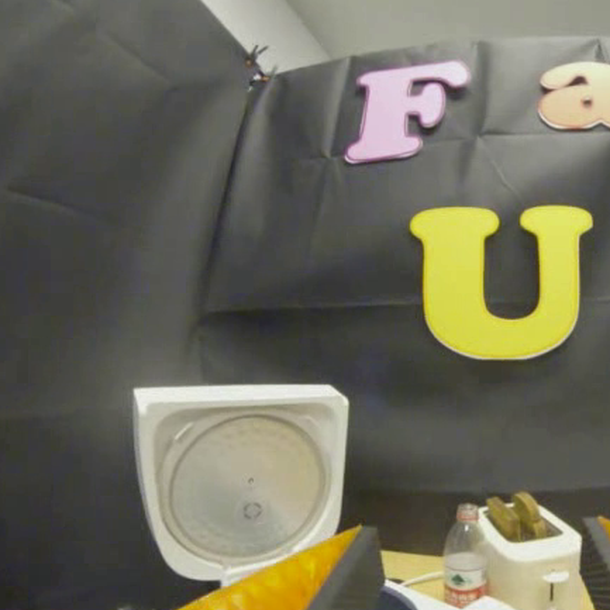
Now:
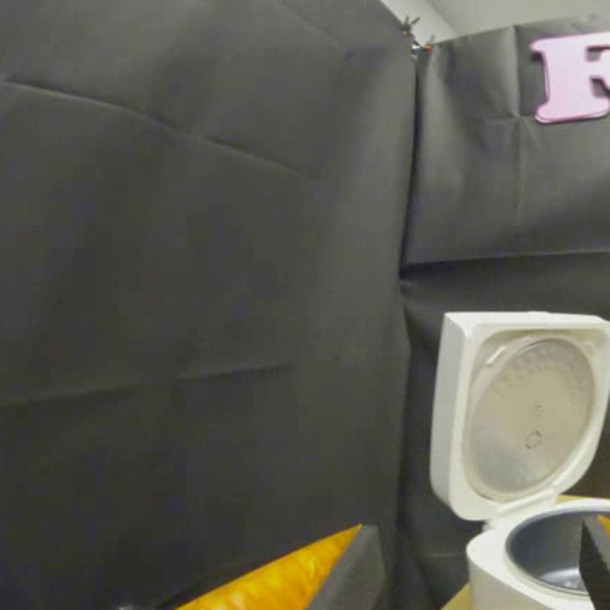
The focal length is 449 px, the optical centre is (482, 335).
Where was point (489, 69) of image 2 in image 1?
[313, 104]
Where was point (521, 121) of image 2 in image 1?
[331, 162]
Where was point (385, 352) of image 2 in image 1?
hidden
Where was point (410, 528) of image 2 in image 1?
hidden
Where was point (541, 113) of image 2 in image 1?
[350, 153]
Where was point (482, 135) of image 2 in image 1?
[291, 177]
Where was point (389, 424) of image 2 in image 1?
hidden
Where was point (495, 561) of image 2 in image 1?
out of view
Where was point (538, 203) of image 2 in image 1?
[330, 250]
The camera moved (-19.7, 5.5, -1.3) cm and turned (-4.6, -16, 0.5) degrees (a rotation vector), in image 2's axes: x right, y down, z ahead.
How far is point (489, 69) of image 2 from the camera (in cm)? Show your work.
Match in image 1: (313, 104)
Lens distortion: too large to triangulate
Depth ≈ 106.5 cm
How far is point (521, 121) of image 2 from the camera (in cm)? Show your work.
Match in image 1: (331, 162)
Lens distortion: too large to triangulate
Depth ≈ 101.7 cm
